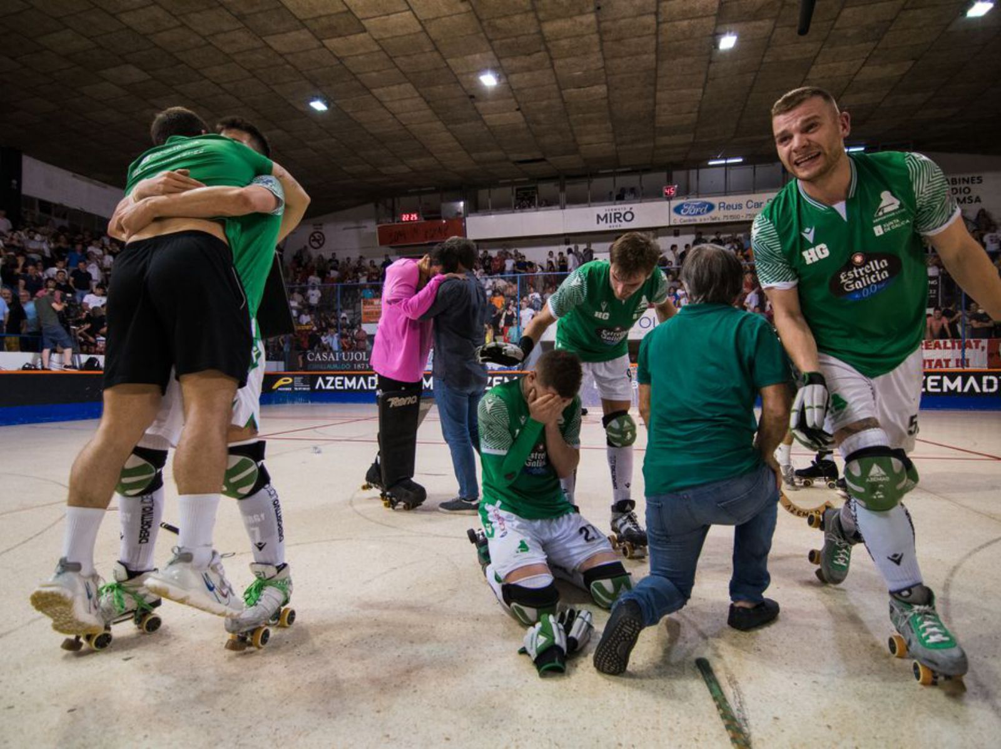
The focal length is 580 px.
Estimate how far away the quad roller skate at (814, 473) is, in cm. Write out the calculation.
Edge pixels: (794, 472), (839, 472)
True size ~ 31.4 cm
Size in the image = 839 - 794 = 45 px
Depth = focal length * true size / size in the image = 580 * 31.4 / 45 = 404.7 cm
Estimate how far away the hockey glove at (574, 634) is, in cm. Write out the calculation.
Edge pixels: (572, 606), (572, 656)
True size ~ 14.4 cm
Size in the image = 656 - 606 = 50 px
Depth = focal length * true size / size in the image = 580 * 14.4 / 50 = 167.0 cm
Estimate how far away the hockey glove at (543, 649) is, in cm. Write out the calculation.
Edge pixels: (543, 614), (543, 676)
True size ~ 16.6 cm
Size in the image = 676 - 614 = 62 px
Depth = focal length * true size / size in the image = 580 * 16.6 / 62 = 155.3 cm
